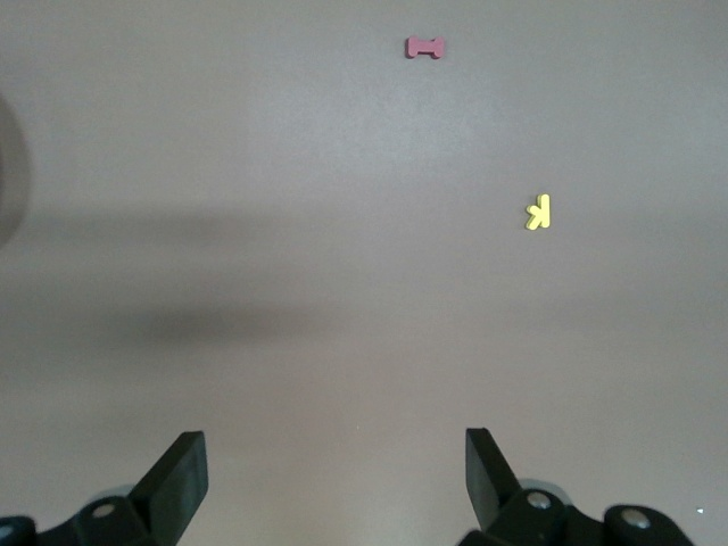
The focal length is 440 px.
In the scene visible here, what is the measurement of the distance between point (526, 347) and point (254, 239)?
0.997 ft

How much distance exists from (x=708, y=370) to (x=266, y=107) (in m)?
0.571

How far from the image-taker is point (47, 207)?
37.2cm

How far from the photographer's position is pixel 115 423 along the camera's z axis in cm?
42.6

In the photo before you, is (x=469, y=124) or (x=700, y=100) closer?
(x=469, y=124)

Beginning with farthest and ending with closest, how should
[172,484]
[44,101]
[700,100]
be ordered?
1. [700,100]
2. [44,101]
3. [172,484]

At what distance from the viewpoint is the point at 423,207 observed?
1.376ft

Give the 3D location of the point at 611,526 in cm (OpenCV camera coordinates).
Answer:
(5.3, 5.5, 9.5)

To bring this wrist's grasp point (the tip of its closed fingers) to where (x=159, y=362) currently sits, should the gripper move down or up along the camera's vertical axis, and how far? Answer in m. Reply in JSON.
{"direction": "down", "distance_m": 0.024}

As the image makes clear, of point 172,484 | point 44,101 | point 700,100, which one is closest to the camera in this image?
point 172,484

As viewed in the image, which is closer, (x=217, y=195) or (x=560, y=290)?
(x=217, y=195)

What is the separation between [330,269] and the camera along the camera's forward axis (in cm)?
42.0

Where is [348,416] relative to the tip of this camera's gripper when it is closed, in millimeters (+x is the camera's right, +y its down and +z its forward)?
(-8, 89, 298)

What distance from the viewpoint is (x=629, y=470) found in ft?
1.758

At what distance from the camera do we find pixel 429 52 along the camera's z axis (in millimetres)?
385

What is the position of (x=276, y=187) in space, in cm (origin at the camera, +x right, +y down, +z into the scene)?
(-8.0, -7.9, 39.6)

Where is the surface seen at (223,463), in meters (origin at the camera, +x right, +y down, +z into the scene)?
(-0.148, 0.196, 0.453)

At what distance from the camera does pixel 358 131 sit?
0.394 meters

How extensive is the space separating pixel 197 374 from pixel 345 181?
0.234 m

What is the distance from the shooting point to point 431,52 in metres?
0.382

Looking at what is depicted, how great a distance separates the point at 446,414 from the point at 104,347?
0.349m

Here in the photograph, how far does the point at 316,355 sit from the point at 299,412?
65 mm

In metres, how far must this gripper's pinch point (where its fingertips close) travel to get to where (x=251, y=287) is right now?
0.273

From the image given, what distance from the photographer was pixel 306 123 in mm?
386

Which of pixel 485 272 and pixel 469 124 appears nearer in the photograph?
pixel 469 124

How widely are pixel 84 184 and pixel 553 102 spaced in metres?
0.427

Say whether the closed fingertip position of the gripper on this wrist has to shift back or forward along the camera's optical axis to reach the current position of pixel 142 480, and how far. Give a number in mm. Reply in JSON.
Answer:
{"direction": "back", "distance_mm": 47}
